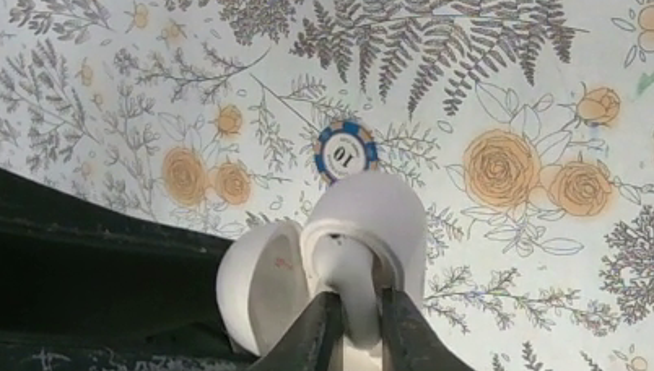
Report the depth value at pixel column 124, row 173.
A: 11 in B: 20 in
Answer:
B
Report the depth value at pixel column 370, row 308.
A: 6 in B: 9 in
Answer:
A
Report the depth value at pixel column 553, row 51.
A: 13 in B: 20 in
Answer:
A
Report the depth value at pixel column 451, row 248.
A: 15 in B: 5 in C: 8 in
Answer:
A
